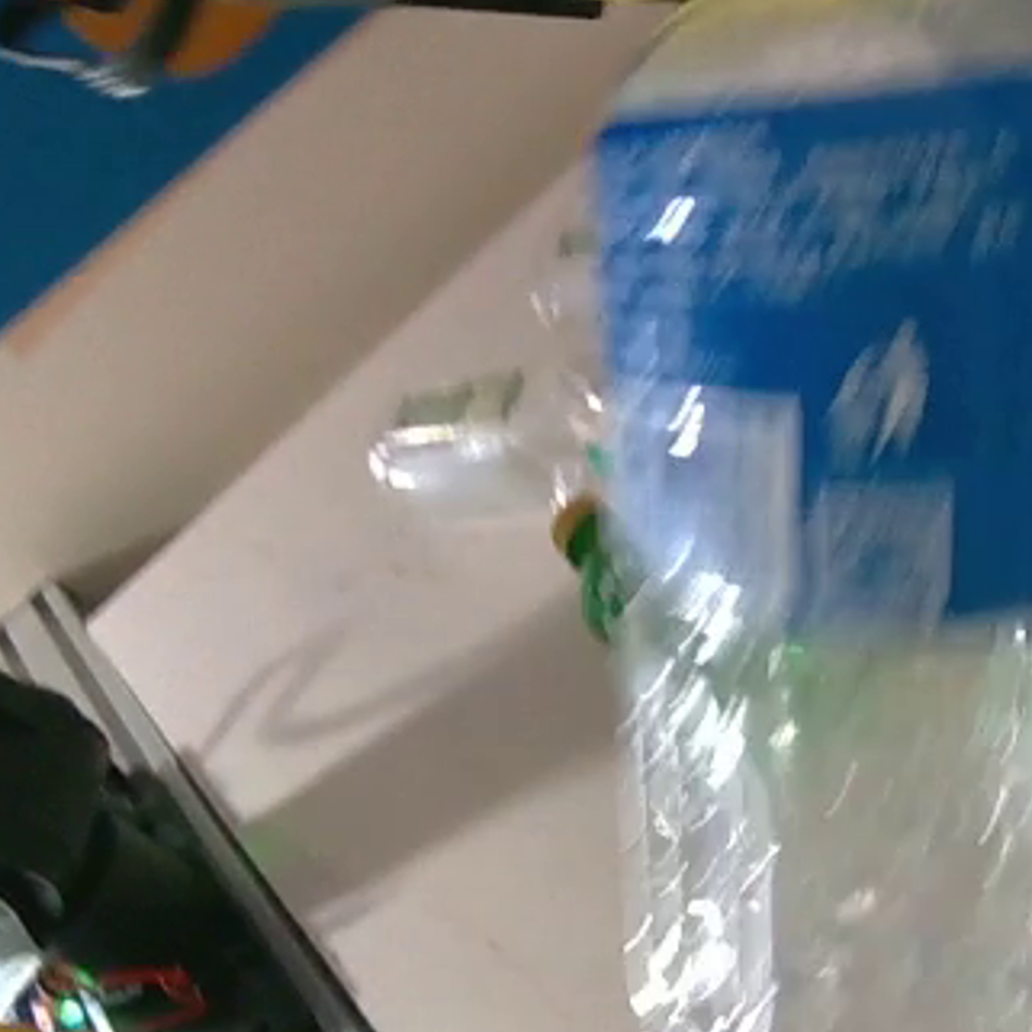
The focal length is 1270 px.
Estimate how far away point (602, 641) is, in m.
0.54
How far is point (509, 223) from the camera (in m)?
0.79
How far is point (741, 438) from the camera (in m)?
0.11
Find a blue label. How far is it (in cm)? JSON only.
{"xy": [924, 323], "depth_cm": 10.1}
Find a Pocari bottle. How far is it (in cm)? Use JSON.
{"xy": [924, 178], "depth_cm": 9.7}
